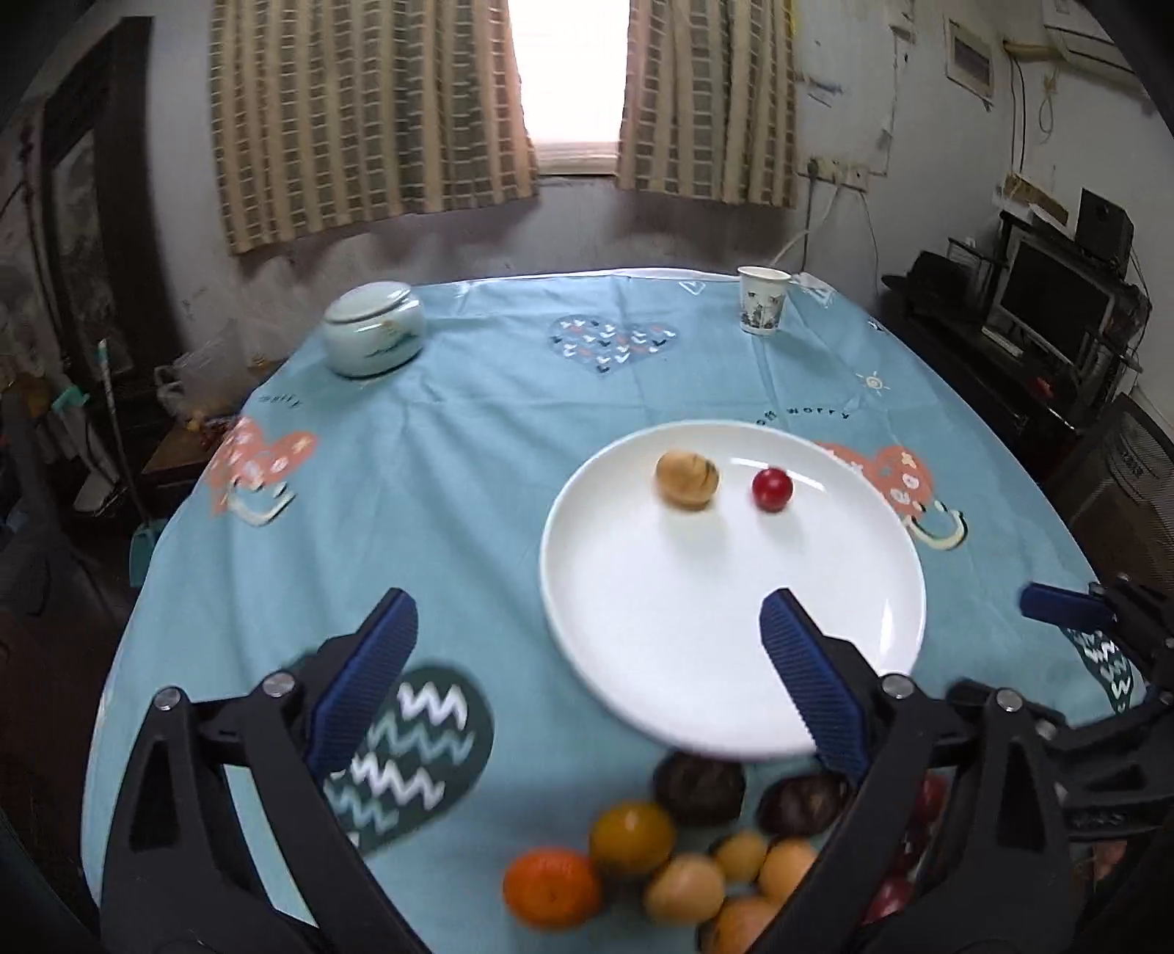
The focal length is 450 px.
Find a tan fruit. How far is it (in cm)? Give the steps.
Pixel: (687, 479)
Edge pixels: (655, 474), (718, 487)
Span in the image = sqrt((718 - 655)^2 + (487 - 474)^2) = 64 px
True span: about 4.5 cm
Depth = focal length * true span / span in the image = 450 * 4.5 / 64 = 31.6 cm
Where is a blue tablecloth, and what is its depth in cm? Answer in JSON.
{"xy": [456, 454], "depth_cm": 38.0}
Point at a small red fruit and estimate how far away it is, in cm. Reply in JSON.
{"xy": [771, 489], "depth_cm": 30.7}
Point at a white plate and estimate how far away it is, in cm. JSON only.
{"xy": [733, 588], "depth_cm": 27.5}
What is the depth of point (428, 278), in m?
1.11
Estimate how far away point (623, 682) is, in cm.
22.0
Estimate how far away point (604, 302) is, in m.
0.62
